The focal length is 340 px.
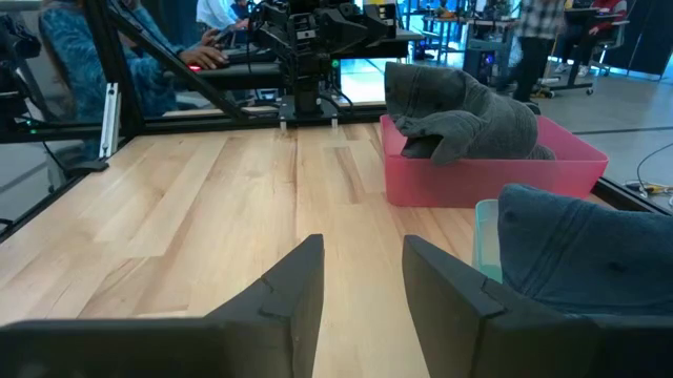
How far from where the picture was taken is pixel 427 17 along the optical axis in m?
4.563

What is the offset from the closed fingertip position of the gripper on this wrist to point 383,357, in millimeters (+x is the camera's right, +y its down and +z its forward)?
(24, 100, 134)

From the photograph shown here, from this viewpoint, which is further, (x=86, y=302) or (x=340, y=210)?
(x=340, y=210)

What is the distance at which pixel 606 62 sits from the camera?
15.532 feet

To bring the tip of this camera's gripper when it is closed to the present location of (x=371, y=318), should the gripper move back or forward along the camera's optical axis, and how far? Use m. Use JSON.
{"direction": "forward", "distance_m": 0.166}

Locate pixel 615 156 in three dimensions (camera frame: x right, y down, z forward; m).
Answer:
(2.215, -0.273, 2.659)

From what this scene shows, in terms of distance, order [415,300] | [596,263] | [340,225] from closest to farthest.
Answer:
[415,300], [596,263], [340,225]

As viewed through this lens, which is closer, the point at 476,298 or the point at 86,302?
the point at 476,298

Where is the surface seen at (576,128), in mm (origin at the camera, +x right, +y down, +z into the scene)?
(2306, -600, 3217)

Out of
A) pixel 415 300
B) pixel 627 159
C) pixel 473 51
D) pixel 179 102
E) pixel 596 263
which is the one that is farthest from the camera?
pixel 473 51

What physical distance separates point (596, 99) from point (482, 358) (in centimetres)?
525.4

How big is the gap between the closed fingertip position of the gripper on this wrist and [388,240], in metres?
0.263

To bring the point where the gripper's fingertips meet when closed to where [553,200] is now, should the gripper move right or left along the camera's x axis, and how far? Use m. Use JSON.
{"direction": "right", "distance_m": 0.136}

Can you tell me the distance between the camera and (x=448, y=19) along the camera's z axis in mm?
4347

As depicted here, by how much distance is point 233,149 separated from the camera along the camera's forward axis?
0.613 m

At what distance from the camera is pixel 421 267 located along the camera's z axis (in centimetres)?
8.9

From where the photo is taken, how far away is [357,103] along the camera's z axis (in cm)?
79.2

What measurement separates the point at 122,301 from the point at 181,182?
9.31 inches

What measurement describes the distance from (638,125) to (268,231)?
13.781 feet

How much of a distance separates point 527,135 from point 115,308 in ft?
1.551

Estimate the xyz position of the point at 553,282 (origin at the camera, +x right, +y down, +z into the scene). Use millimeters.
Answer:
(154, 64, 237)

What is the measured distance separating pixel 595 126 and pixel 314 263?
13.483 ft

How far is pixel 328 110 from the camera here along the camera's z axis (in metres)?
0.727

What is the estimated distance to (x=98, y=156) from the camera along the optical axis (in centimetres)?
63.1

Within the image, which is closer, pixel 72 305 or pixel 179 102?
pixel 72 305

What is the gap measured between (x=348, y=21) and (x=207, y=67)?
0.688 meters

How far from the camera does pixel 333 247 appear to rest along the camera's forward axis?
35.8 centimetres
